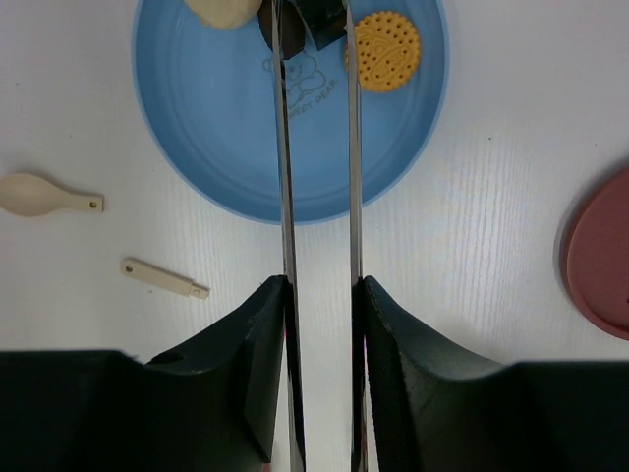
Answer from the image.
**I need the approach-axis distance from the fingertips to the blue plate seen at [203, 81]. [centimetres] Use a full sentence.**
The along-axis distance from the fingertips to the blue plate seen at [203, 81] works out to 16.9 centimetres.

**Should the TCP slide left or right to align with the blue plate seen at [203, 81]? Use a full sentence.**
In this image, the blue plate seen at [203, 81] sits on the gripper's left.

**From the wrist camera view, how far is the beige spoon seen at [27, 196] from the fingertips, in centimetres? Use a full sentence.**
The distance from the fingertips to the beige spoon seen at [27, 196] is 26.6 centimetres.

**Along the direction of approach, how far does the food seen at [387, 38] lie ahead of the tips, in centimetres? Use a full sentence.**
The along-axis distance from the fingertips to the food seen at [387, 38] works out to 16.9 centimetres.

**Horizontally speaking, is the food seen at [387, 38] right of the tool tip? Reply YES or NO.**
YES.

